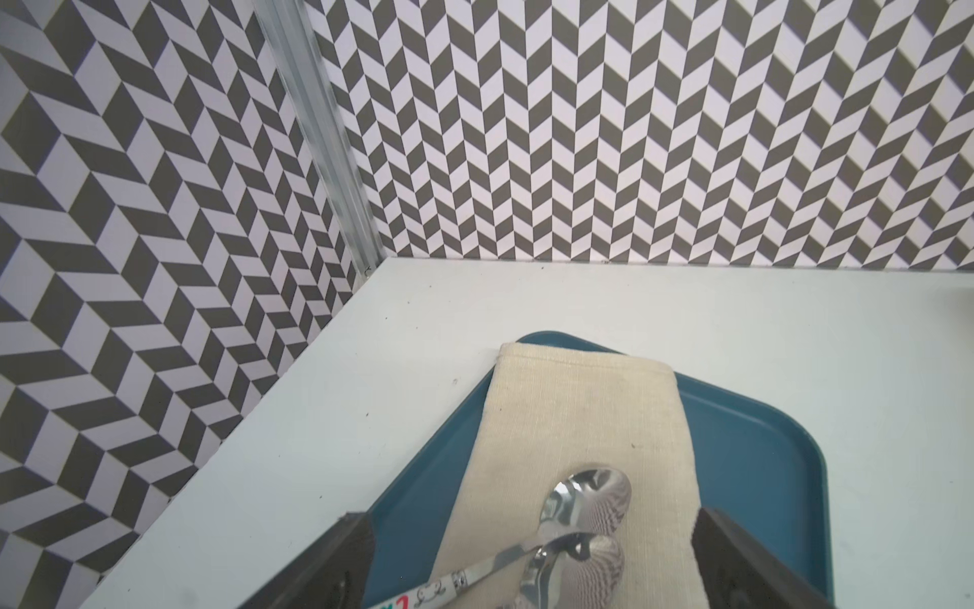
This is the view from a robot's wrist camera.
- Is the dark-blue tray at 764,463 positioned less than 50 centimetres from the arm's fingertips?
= yes
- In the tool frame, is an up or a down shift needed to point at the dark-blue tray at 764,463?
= down
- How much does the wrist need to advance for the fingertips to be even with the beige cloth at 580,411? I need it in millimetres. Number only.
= 121
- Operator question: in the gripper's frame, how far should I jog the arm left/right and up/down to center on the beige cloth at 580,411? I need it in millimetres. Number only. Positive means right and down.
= [+51, +74]
